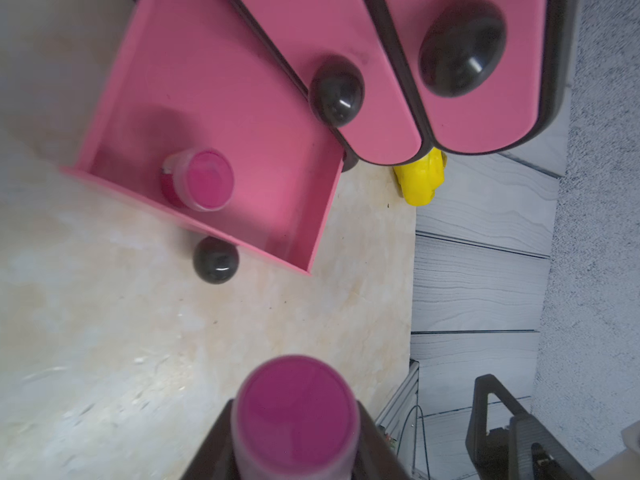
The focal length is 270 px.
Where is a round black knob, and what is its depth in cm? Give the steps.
Position in the image: (464, 44)
Edges: (431, 27), (493, 68)
Size in the image = √((493 - 431)² + (68 - 27)²) = 74 px
Actual size ≈ 2.9 cm
Depth = focal length · actual size / size in the image = 270 · 2.9 / 74 = 10.6 cm
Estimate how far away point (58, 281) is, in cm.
13.9
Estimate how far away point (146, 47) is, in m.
0.141
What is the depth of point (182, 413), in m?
0.200
